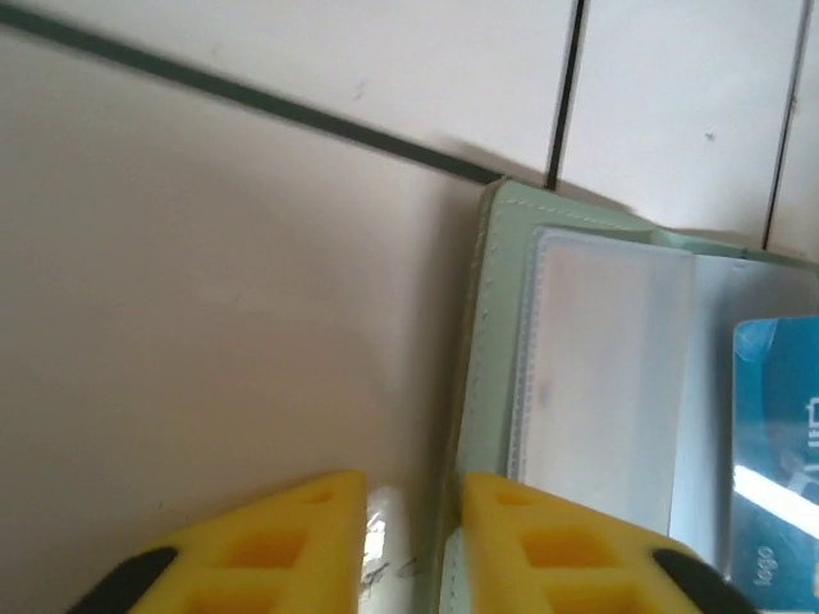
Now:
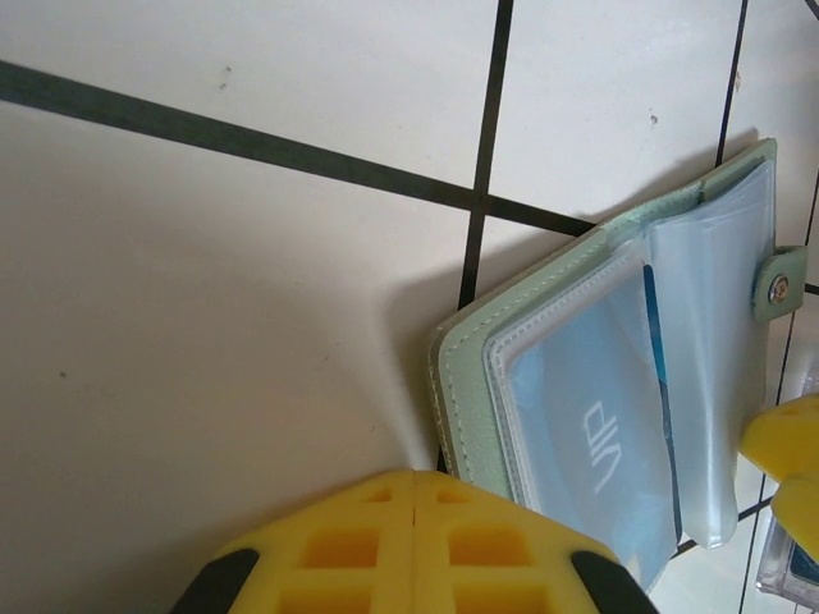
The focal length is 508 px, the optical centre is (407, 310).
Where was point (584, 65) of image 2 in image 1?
[644, 80]
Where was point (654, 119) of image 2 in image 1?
[711, 137]
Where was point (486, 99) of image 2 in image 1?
[559, 100]
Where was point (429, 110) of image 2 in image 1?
[511, 105]
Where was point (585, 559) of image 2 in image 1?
on the gripper
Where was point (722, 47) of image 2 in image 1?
[779, 73]
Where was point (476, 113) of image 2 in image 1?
[549, 111]
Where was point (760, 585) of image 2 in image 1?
out of view
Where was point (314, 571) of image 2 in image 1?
on the gripper
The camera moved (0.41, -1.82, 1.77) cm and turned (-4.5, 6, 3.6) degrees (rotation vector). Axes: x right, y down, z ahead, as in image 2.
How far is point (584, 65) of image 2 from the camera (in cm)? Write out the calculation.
Match in image 1: (644, 80)
Lens distortion: small
Corrected for the turn = (644, 80) rotated by (4.5, -6, -3.6) degrees = (574, 28)
Parallax in y = 28 - 65 = -37 px
Pixels from centre = 28 - 310 = -282 px
Depth = (focal length × move down - pixels from centre × move ahead) / parallax = (508 × (-1.82) - (-282) × 1.77) / (-37) = (-924.56 - (-499.14)) / (-37) = -425.42 / (-37) = 11.5 cm
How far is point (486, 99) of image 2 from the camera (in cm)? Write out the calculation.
Match in image 1: (559, 100)
Lens distortion: small
Corrected for the turn = (559, 100) rotated by (4.5, -6, -3.6) degrees = (492, 50)
Parallax in y = 50 - 99 = -49 px
Pixels from centre = 50 - 310 = -260 px
Depth = (focal length × move down - pixels from centre × move ahead) / parallax = (508 × (-1.82) - (-260) × 1.77) / (-49) = (-924.56 - (-460.2)) / (-49) = -464.36 / (-49) = 9.5 cm
